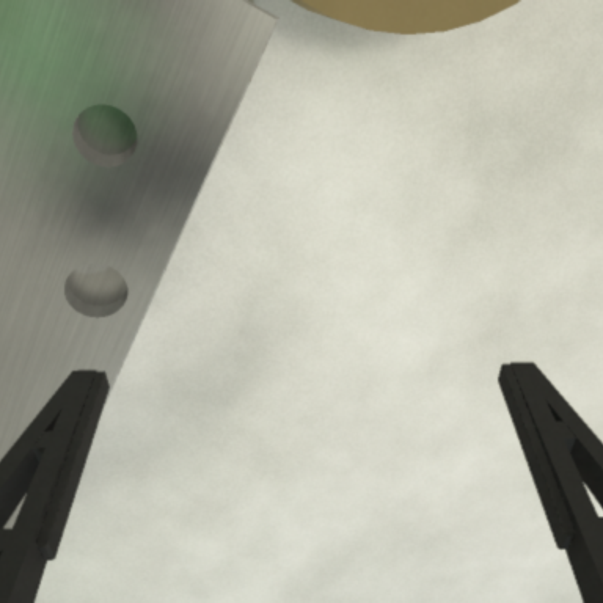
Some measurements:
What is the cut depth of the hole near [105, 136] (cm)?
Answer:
1cm.
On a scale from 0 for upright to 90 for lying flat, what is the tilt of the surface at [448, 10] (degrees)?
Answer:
90 deg.
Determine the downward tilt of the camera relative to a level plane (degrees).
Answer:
60 deg.
